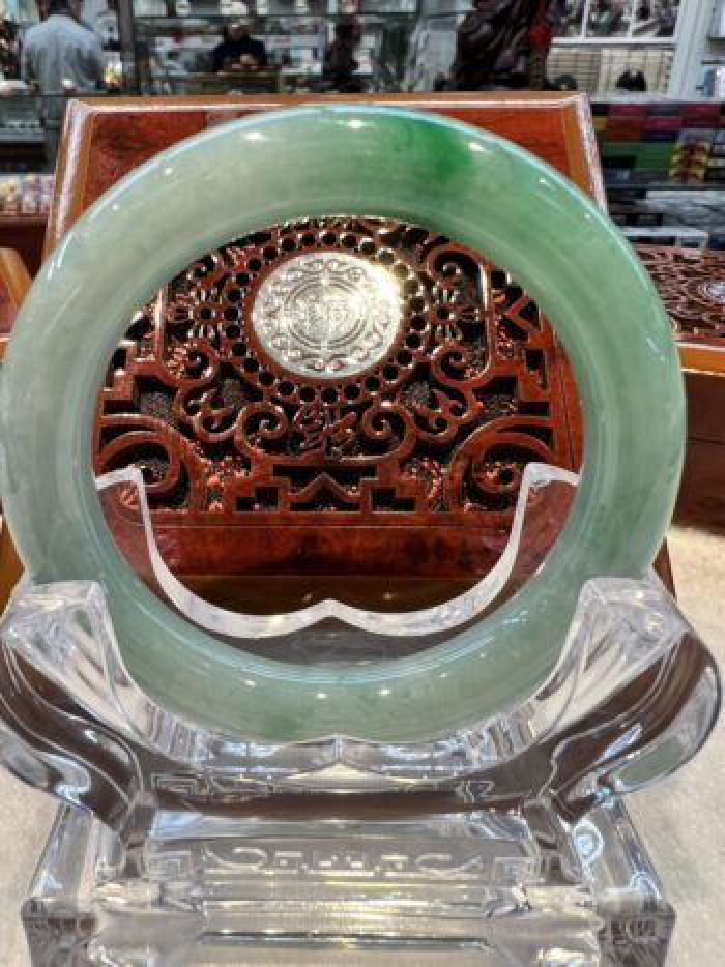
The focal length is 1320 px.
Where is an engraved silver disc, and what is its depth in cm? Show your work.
Pixel: (328, 315)
Edges: (253, 319), (398, 309)
Span in pixels = √((398 − 253)² + (319 − 309)²) = 145 px
True span ≈ 2.6 cm
Distance from the camera = focal length × true span / span in pixels = 1320 × 2.6 / 145 = 23.7 cm
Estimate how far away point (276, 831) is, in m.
0.186
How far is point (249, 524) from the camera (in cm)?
23.1
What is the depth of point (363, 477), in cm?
23.4
